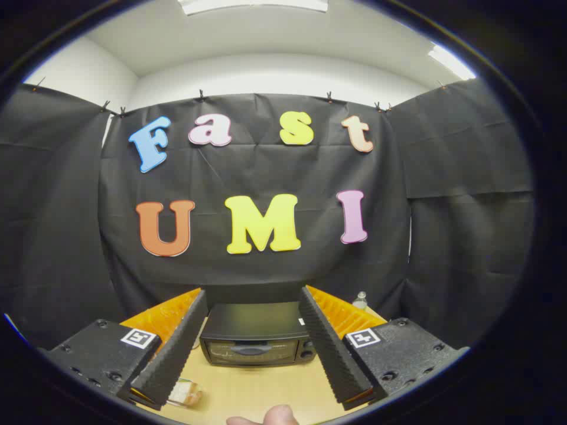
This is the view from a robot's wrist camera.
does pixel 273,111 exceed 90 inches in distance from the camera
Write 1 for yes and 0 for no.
0
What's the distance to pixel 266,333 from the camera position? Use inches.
16.3 inches.
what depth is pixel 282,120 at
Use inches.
38.4 inches.
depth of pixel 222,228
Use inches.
32.9 inches.
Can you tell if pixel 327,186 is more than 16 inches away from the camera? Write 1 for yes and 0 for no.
1
